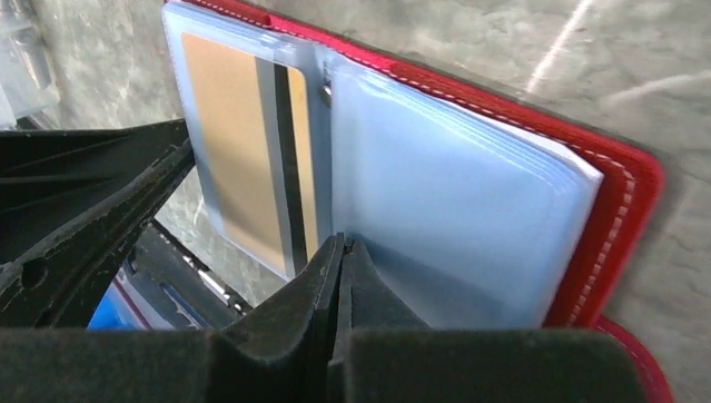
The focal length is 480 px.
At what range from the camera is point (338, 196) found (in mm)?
136

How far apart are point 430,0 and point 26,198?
14.7 cm

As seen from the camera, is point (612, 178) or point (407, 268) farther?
point (407, 268)

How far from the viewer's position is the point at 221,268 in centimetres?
26.7

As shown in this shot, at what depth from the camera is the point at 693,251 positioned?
84mm

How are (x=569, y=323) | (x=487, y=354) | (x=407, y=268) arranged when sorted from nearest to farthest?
(x=487, y=354) < (x=569, y=323) < (x=407, y=268)

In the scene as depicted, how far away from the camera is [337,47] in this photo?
0.390 ft

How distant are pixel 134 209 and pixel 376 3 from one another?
112 millimetres

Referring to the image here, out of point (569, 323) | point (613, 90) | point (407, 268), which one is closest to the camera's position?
point (613, 90)

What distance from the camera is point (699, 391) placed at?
97 millimetres

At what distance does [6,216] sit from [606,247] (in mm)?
176

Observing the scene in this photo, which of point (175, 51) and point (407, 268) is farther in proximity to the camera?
point (175, 51)

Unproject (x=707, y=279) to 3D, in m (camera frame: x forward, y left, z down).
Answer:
(0.085, -0.063, 0.014)

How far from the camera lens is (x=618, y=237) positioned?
0.090m

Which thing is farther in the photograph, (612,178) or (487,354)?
(612,178)

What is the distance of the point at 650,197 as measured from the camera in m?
0.083

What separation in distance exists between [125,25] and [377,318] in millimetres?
187

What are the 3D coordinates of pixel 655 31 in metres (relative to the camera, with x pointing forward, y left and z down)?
(0.072, -0.046, -0.026)

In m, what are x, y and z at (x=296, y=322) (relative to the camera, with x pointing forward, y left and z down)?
(0.082, 0.010, 0.020)

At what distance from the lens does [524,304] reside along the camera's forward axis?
105 millimetres

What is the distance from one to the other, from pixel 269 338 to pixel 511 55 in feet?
0.219

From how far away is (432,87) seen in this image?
0.341 ft
